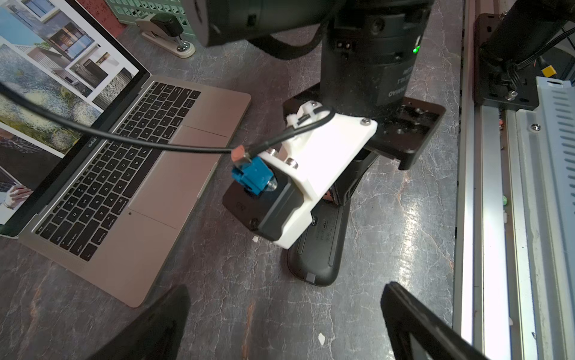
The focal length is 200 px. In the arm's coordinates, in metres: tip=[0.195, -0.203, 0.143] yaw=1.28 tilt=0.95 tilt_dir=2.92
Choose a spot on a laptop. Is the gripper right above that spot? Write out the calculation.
Laptop: pixel (98, 200)
Going straight down, the gripper lands at: (299, 291)
Offset right in the image: about -0.275 m
Offset up in the image: about 0.106 m
Image right, in the arm's axes = (cos(yaw), sin(yaw)) = (cos(1.28), sin(1.28)) = (0.287, 0.958)
Image up, in the arm's axes = (-sin(yaw), cos(yaw)) = (-0.958, 0.287)
Move = offset right * image right + offset up * image up = -0.275 * (0.287, 0.958) + 0.106 * (-0.958, 0.287) = (-0.180, -0.233) m
Target = tip + move = (0.195, -0.203) + (-0.180, -0.233) = (0.015, -0.436) m
Distance to move = sqrt((-0.180)^2 + (-0.233)^2) = 0.294 m
Lined up (within 0.02 m)? 0.294 >= 0.02, so no
